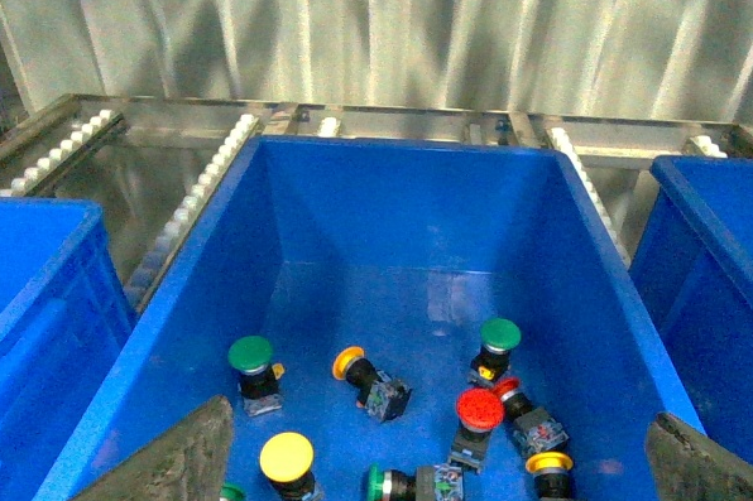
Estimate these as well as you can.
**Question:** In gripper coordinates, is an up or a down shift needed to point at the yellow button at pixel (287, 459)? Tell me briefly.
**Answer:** It's down in the gripper's frame.

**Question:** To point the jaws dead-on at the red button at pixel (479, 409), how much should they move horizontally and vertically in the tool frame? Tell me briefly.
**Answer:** It's 0.061 meters to the right and 0.199 meters down.

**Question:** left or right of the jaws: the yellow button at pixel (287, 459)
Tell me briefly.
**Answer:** Left, as far as I can tell.

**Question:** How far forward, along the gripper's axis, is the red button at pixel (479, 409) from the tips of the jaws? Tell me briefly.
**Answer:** 0.227 meters.

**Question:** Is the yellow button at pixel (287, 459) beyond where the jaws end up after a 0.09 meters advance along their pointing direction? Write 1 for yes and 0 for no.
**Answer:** 1

